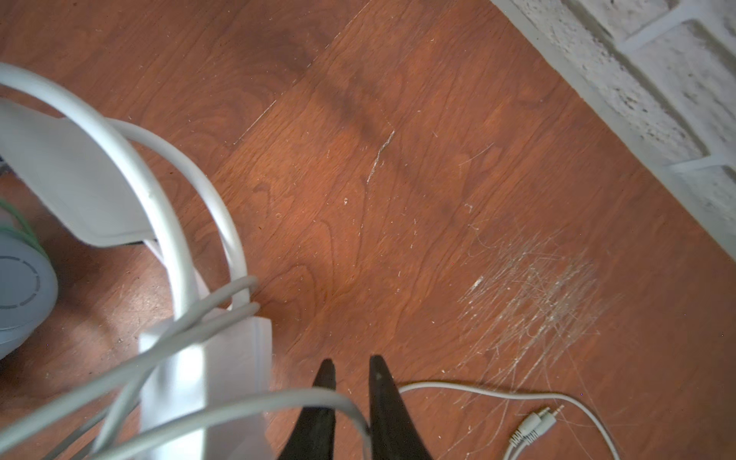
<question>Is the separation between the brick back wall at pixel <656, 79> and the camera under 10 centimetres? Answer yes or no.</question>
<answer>No</answer>
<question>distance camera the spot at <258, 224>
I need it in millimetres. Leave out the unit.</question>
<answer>229</answer>
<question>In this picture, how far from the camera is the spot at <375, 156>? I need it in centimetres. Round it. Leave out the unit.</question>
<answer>24</answer>
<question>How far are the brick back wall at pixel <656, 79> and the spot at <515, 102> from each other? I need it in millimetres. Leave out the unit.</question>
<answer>126</answer>
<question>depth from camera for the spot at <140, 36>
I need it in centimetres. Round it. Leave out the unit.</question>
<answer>22</answer>
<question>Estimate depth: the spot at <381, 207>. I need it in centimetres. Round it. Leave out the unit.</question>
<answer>24</answer>
